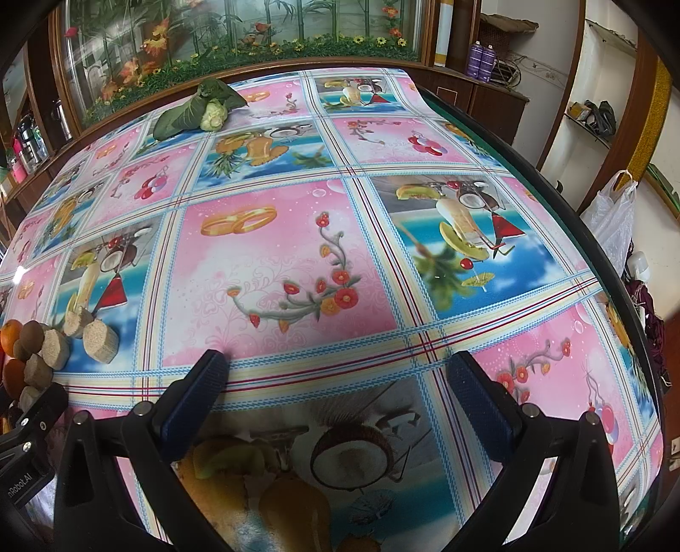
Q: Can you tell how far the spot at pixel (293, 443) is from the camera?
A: Approximately 0.091 m.
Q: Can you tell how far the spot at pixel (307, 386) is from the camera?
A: Approximately 0.106 m.
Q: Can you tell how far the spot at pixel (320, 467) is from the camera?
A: Approximately 0.085 m.
